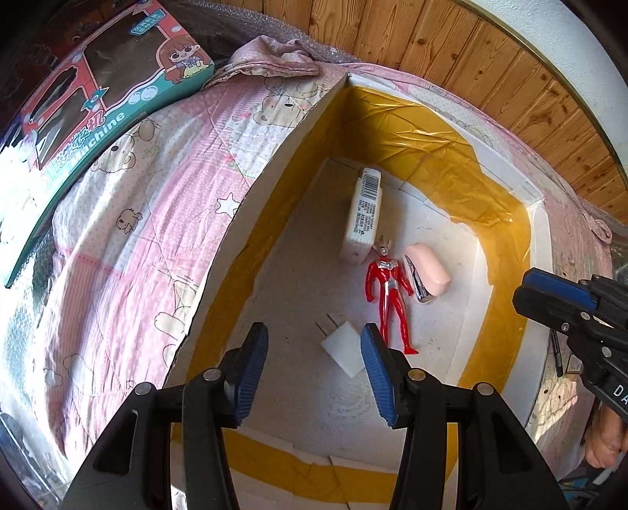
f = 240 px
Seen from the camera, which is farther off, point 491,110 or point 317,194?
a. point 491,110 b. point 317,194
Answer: a
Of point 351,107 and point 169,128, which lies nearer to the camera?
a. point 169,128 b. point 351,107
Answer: b
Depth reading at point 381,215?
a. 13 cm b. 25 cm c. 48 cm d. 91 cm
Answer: b
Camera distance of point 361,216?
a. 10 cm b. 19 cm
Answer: b
